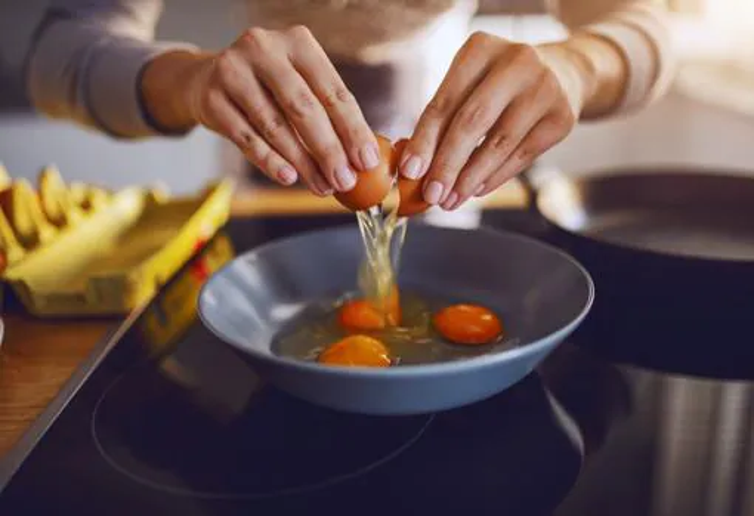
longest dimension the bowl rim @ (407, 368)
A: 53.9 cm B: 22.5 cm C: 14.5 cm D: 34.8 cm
B: 22.5 cm
